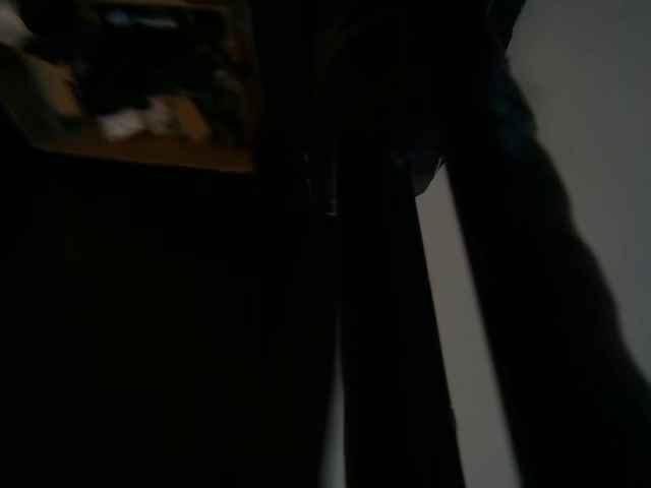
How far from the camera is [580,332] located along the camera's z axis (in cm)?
5.6

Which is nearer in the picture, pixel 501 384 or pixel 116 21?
pixel 501 384

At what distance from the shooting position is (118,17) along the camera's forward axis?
20.67 inches

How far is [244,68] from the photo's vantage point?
53.7 cm

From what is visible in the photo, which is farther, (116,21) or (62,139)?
(62,139)

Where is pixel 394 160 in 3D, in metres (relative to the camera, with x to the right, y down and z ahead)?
(0.011, -0.015, 0.069)

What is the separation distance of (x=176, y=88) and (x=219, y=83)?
67 mm

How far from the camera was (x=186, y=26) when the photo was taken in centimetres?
54.4

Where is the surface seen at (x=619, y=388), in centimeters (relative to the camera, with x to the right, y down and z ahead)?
(3.9, 1.8, 5.3)

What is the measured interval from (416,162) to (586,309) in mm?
66

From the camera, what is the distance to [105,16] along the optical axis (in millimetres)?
518

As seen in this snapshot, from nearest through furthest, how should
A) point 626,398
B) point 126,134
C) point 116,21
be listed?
point 626,398 → point 116,21 → point 126,134

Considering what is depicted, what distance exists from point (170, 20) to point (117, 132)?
0.731 ft

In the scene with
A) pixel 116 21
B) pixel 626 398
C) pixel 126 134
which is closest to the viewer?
pixel 626 398

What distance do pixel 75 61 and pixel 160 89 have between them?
0.109 m

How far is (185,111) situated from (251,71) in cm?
14.4

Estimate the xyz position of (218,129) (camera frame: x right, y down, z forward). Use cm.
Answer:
(-17.3, -19.2, 63.9)

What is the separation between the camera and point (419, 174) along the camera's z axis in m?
0.075

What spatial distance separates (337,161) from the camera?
7.1cm

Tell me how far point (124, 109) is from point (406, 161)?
65.5 cm

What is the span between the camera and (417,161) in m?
0.071

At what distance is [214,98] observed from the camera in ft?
2.000

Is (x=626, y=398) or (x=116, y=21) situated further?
(x=116, y=21)
